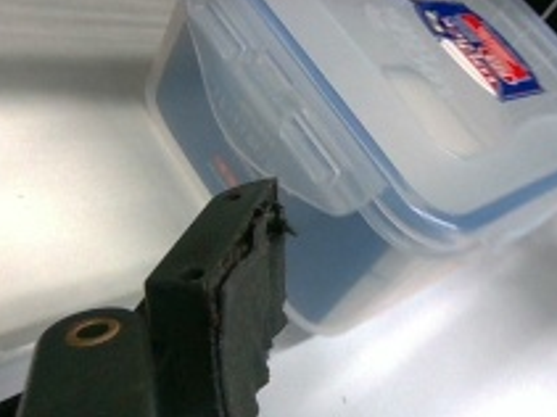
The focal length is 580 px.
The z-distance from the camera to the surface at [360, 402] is 19.1 centimeters.
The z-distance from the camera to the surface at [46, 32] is 21.7 centimeters.
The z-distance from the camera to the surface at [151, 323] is 7.6 centimeters.
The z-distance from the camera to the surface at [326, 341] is 20.0 centimeters.
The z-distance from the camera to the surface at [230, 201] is 9.6 centimeters.
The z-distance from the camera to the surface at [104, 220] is 17.8 centimeters.
